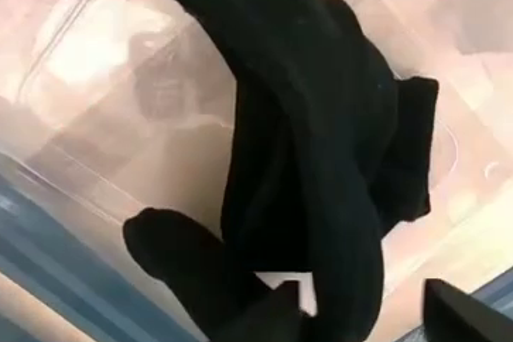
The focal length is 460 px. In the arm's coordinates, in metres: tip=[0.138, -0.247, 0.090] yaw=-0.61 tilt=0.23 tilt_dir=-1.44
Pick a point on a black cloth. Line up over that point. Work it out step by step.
Black cloth: pixel (313, 154)
Spot straight below the gripper: (358, 294)
Gap right in the image ≈ -0.010 m
Gap up in the image ≈ 0.033 m
Image right, in the arm's axes = (cos(yaw), sin(yaw)) = (cos(-0.61), sin(-0.61)) = (0.820, -0.573)
Image up, in the arm's axes = (-sin(yaw), cos(yaw)) = (0.573, 0.820)
Move = gap right × image right + gap up × image up = -0.010 × (0.820, -0.573) + 0.033 × (0.573, 0.820) = (0.011, 0.033) m
Goal = tip + move = (0.138, -0.247) + (0.011, 0.033) = (0.149, -0.214) m
Length of the move = √(0.011² + 0.033²) = 0.035 m
Lined up before the move (within 0.02 m)? 0.035 ≥ 0.02, so no
